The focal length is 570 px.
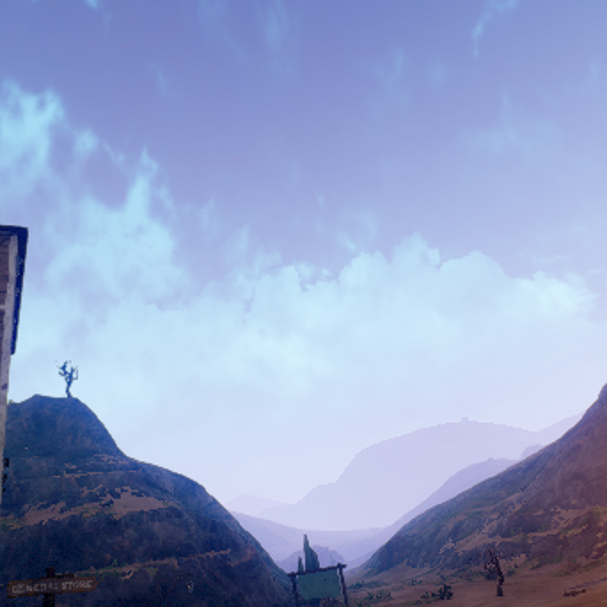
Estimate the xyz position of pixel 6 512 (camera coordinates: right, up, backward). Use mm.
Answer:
(-19332, -13408, -37175)

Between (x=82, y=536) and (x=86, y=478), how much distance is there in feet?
34.6

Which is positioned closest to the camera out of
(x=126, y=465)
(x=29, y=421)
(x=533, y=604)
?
(x=533, y=604)

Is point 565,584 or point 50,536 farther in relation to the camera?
point 50,536

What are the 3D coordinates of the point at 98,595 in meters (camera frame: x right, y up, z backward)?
(-9.64, -13.57, -27.14)

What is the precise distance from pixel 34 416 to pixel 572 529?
46062 millimetres

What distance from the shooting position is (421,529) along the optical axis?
208ft

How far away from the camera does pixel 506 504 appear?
2061 inches

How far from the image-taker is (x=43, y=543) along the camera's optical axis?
107 feet

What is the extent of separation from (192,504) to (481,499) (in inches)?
1203

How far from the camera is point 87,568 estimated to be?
30787 mm

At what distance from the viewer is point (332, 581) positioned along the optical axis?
28940mm

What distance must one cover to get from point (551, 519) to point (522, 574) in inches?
355

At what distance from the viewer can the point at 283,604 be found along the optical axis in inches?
1350

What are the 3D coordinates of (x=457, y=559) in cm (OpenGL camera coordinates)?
(1150, -1919, -4426)

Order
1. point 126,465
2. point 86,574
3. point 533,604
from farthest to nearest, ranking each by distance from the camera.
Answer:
point 126,465 → point 86,574 → point 533,604

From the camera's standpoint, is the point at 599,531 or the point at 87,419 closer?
the point at 599,531

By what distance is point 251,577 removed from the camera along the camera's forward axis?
3397 cm

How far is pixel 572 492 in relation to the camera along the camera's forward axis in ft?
136

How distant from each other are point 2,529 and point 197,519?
11.3m

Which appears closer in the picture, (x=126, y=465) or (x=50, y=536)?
(x=50, y=536)

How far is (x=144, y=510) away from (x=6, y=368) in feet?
83.9

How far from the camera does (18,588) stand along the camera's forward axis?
36.4 ft
